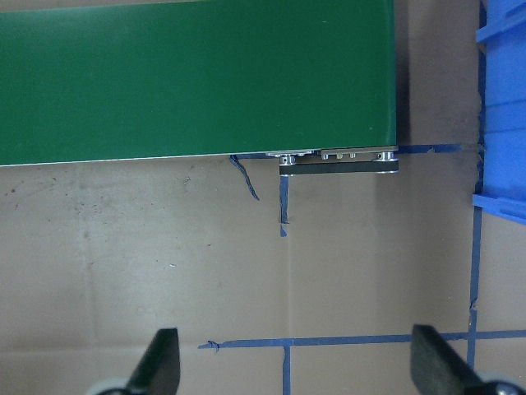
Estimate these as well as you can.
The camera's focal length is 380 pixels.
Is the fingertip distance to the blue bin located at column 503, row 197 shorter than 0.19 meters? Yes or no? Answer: no
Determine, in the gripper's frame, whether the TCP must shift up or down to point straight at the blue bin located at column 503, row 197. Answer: up
